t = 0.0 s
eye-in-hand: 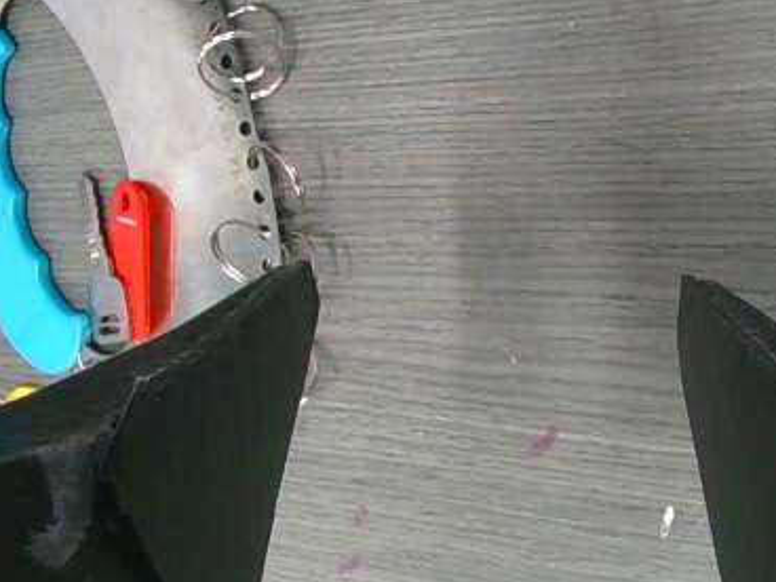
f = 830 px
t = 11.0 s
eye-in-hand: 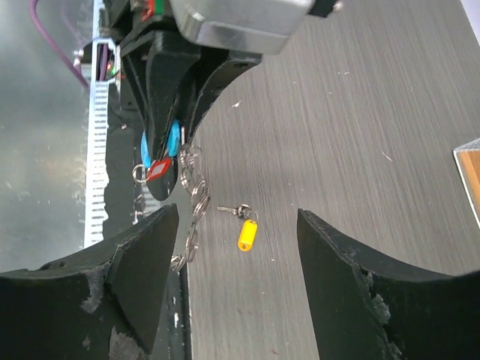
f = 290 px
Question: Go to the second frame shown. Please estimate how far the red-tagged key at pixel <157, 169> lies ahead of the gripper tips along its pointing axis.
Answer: 3.9 inches

